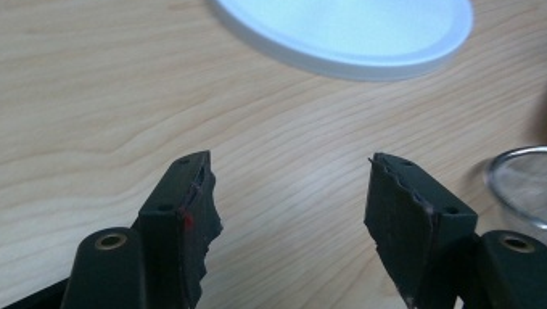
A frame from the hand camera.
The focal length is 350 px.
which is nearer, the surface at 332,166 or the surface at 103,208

the surface at 103,208

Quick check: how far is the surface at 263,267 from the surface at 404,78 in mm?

about 161 millimetres

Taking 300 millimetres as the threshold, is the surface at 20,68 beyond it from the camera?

no

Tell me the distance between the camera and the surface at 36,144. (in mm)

about 167 millimetres

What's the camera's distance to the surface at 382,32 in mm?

about 250 millimetres

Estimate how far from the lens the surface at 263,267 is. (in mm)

about 148 millimetres

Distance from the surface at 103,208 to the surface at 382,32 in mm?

about 210 millimetres

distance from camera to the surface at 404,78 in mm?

about 236 millimetres

